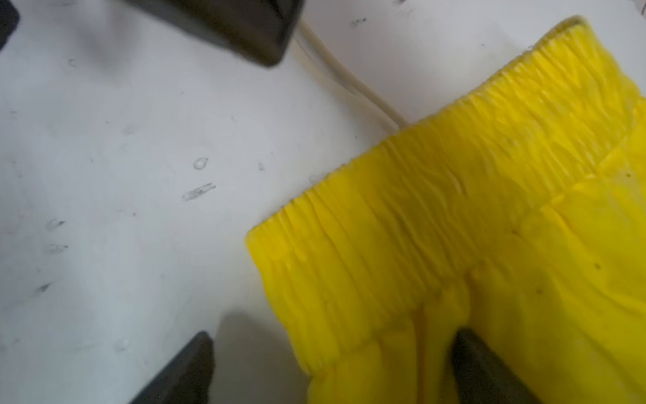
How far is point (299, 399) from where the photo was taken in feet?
0.355

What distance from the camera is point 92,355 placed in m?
0.100

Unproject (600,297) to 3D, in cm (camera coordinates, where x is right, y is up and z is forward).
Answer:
(9.5, -3.0, 10.4)

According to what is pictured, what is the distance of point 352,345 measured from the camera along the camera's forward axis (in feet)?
0.282

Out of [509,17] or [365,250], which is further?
[509,17]

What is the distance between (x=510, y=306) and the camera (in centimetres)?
9.6

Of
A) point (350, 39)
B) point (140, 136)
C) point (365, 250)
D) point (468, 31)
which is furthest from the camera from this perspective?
point (468, 31)

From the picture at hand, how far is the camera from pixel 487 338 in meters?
0.094

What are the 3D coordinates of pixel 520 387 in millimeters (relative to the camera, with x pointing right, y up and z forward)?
(46, -40, 73)

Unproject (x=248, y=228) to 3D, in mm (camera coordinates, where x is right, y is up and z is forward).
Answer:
(-28, -9, 118)

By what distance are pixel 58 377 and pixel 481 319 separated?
12.5 cm

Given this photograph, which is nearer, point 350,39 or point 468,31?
point 350,39

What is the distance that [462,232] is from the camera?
0.315 feet

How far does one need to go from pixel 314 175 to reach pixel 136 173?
67 mm

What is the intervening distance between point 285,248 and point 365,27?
0.123 meters

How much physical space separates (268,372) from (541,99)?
0.437 feet

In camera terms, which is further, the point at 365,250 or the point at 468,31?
the point at 468,31

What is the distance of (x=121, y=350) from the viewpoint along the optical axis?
10.1 cm

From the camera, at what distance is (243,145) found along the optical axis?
0.415 feet

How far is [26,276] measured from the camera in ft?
0.331

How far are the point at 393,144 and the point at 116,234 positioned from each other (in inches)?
3.89

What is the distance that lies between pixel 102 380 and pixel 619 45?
0.343 m

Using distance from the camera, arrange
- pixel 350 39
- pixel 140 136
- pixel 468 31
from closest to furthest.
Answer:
pixel 140 136, pixel 350 39, pixel 468 31
